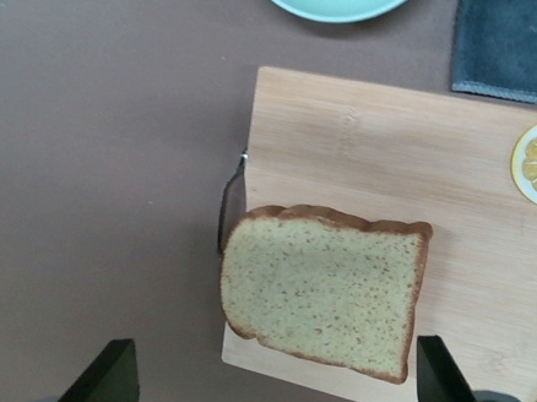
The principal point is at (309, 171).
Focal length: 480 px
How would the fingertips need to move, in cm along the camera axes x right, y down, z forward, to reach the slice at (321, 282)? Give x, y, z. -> (1.9, 1.8, 16.7)
